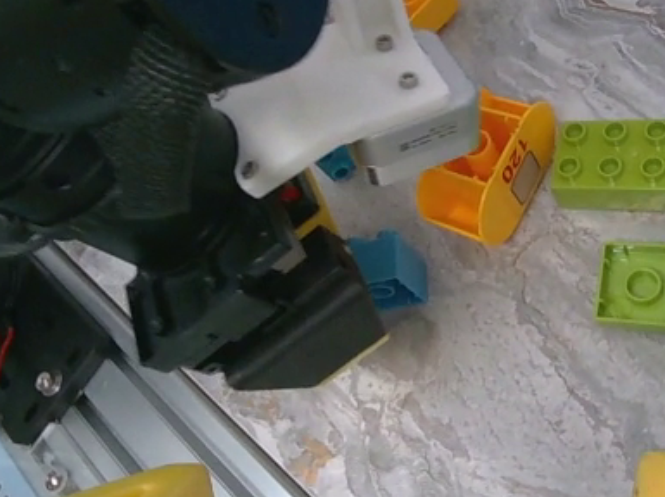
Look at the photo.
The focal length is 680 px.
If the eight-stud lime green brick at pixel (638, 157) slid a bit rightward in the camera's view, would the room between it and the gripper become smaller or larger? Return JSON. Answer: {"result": "larger"}
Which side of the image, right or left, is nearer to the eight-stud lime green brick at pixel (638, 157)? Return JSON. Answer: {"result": "right"}
